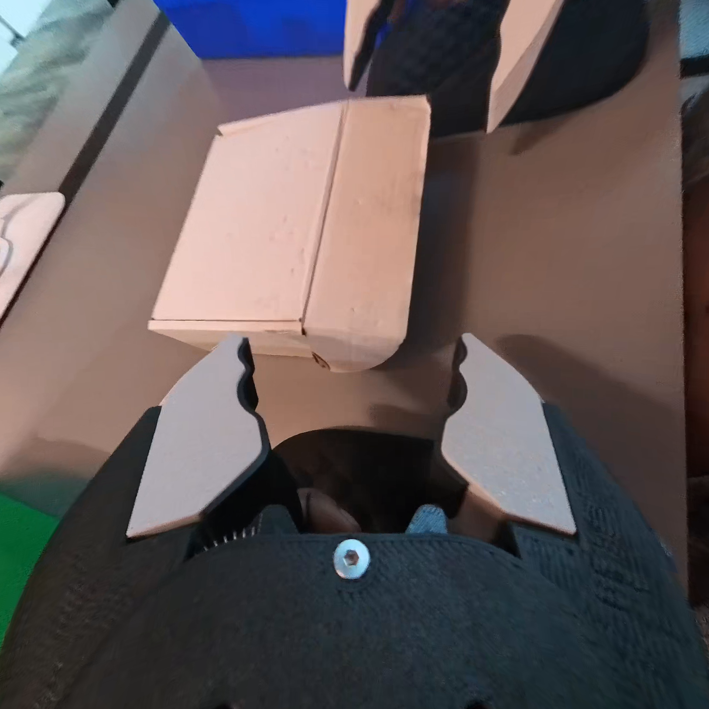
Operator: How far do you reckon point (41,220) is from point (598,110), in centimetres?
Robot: about 56.1 centimetres
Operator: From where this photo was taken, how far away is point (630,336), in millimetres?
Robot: about 150 millimetres
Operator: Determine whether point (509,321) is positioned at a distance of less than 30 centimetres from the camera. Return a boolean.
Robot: true
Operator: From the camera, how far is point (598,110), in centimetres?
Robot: about 19.2 centimetres
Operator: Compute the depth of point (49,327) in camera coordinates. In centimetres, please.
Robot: about 29.6 centimetres
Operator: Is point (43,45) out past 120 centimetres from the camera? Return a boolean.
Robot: true
